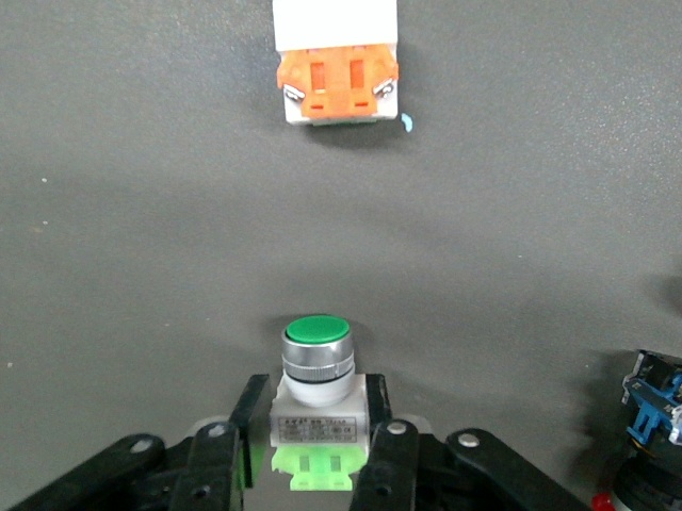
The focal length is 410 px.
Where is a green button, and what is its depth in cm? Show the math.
Position in the image: (311, 329)
Opposite edges: (286, 330), (348, 330)
Size in the image = 348 − 286 = 62 px
Actual size ≈ 2.4 cm
Distance from the camera = focal length × actual size ÷ size in the image = 410 × 2.4 ÷ 62 = 15.9 cm
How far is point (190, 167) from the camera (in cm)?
16.2
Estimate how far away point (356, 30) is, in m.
0.122
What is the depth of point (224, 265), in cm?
17.1
